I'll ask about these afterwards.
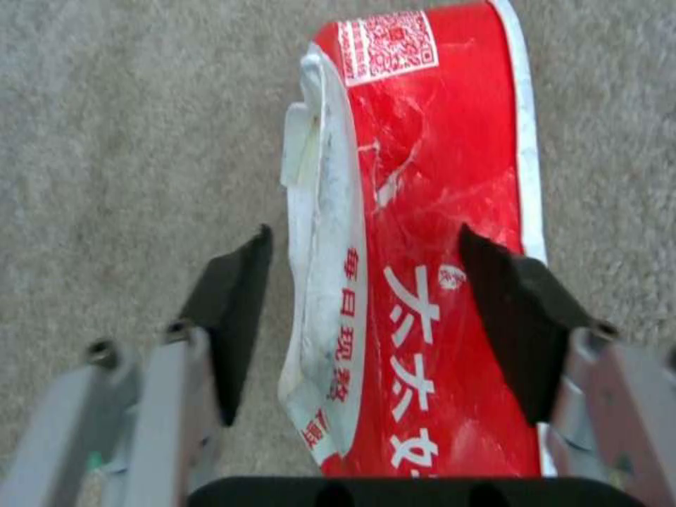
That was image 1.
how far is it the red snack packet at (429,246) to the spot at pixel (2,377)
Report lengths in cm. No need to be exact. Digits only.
24
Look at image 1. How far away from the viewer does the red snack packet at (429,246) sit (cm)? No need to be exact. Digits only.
13
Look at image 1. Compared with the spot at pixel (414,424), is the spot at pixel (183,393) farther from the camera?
no
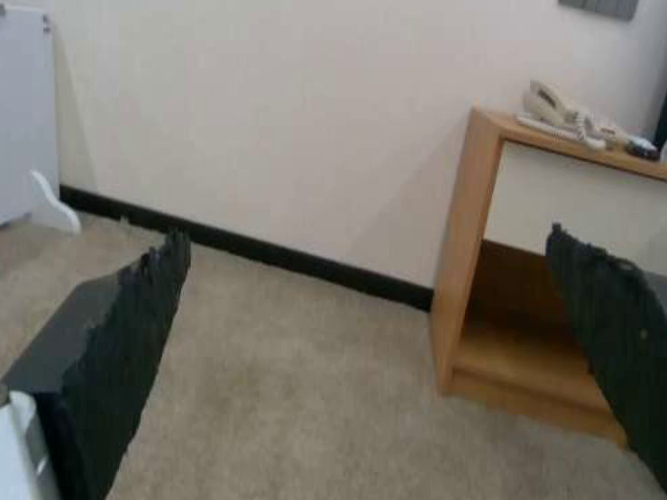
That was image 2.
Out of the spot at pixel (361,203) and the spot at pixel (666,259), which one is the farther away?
spot at pixel (361,203)
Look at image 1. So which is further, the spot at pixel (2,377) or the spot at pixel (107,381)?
spot at pixel (2,377)
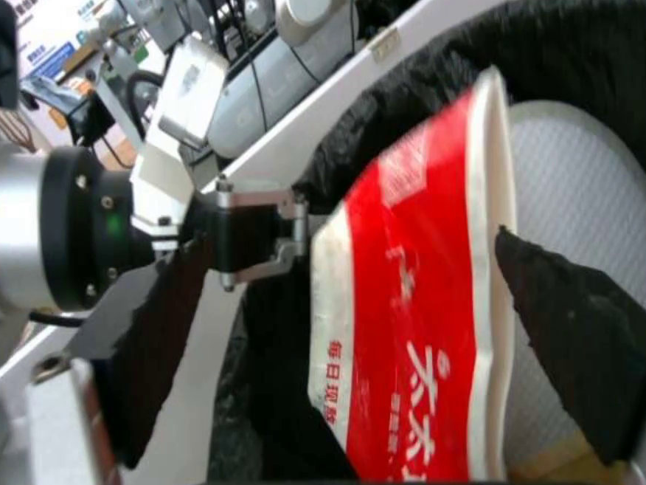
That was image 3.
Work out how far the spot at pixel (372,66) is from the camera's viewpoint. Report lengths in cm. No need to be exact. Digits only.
52
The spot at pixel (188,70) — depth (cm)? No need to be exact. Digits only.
22
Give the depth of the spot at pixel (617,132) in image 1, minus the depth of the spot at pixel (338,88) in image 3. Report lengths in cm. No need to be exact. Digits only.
-38
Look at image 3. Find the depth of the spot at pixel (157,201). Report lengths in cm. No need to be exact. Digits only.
21
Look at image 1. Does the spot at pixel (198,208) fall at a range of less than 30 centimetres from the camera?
yes
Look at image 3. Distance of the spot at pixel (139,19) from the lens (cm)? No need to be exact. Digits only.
204
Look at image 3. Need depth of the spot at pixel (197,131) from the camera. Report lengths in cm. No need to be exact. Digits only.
21
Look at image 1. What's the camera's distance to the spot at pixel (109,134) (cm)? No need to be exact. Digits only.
19
